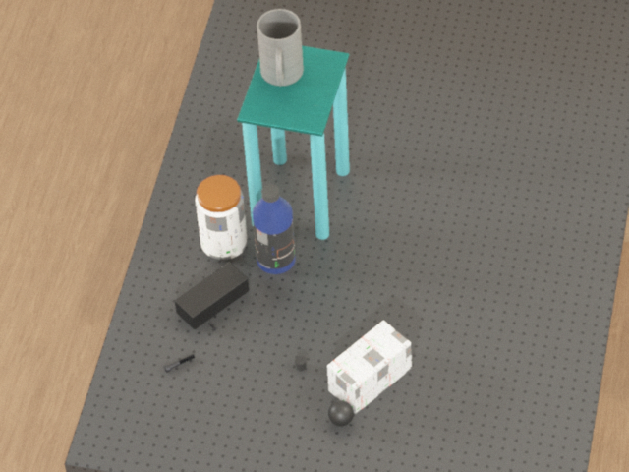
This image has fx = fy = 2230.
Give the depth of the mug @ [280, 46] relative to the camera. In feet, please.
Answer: 12.1 feet
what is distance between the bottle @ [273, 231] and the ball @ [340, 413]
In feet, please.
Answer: 1.1 feet
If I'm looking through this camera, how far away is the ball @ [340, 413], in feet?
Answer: 12.0 feet
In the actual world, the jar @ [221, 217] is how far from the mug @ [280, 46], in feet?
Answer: 1.1 feet
